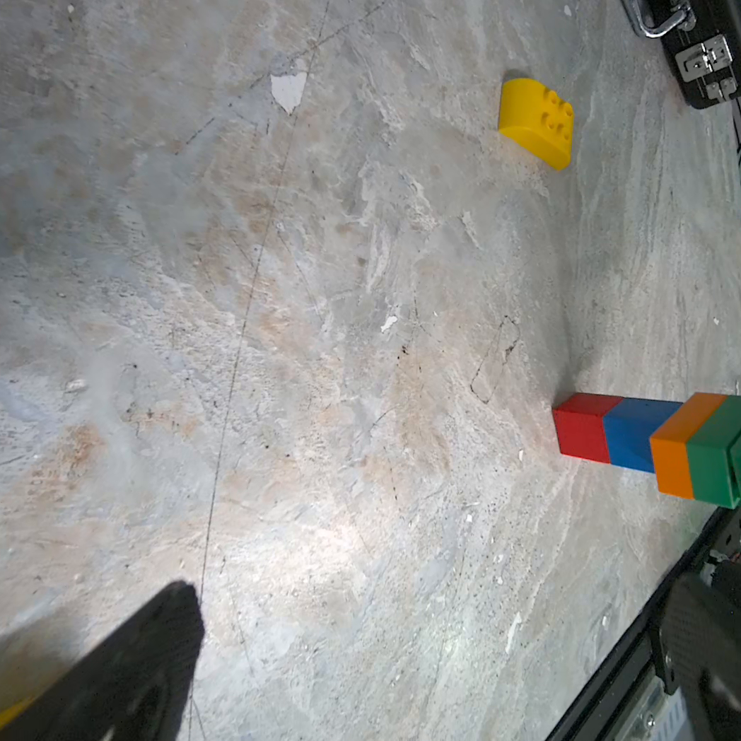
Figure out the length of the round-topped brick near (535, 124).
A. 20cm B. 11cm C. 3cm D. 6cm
D.
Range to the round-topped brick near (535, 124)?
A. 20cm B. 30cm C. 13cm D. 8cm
B.
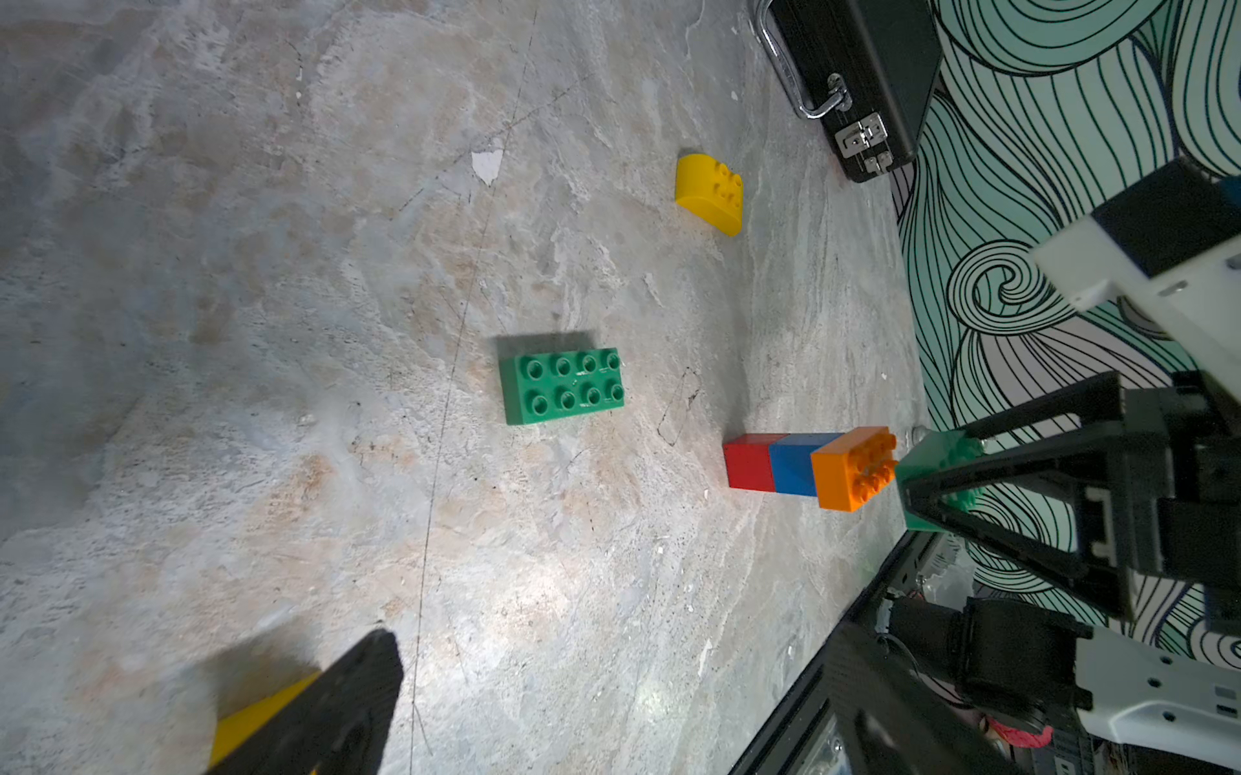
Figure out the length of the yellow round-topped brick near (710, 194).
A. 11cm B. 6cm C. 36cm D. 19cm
B.
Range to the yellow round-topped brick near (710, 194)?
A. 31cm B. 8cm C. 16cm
A.
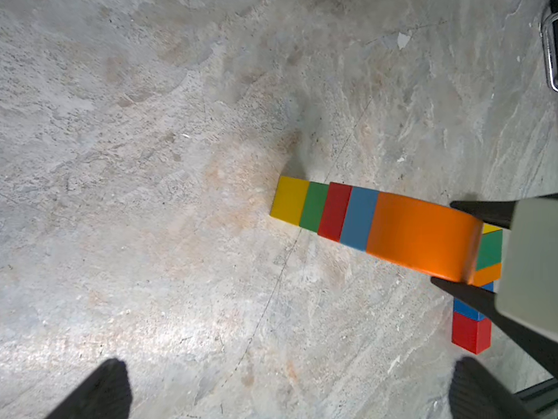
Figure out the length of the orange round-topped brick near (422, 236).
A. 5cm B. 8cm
A.
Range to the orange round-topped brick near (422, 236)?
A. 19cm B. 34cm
A.
